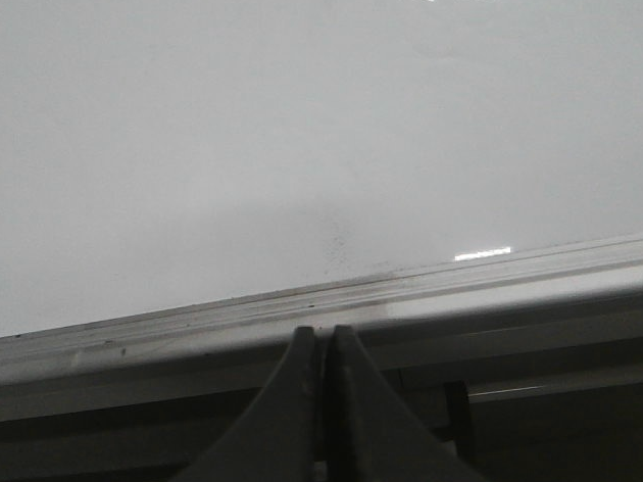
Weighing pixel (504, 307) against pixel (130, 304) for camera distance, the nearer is pixel (504, 307).
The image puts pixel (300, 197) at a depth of 194 millimeters.
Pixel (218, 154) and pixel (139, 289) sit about 63 millimeters from each other.
